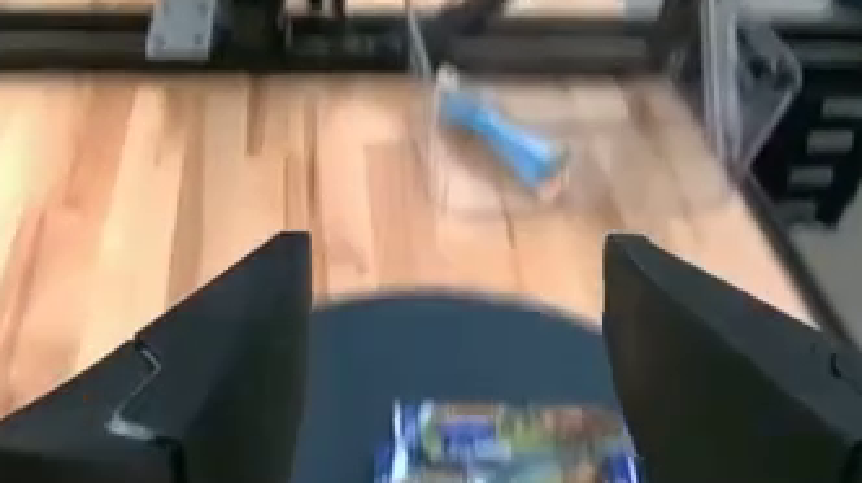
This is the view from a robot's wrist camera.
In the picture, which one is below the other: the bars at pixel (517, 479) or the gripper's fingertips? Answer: In the picture, the bars at pixel (517, 479) is below the gripper's fingertips.
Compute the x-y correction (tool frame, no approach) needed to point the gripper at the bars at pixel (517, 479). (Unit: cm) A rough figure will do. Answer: Approximately 6 centimetres right and 25 centimetres down.
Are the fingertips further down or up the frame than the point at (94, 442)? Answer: In the frame, the fingertips appear further up.
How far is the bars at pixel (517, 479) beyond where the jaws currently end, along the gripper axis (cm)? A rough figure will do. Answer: 23 centimetres in the pointing direction.
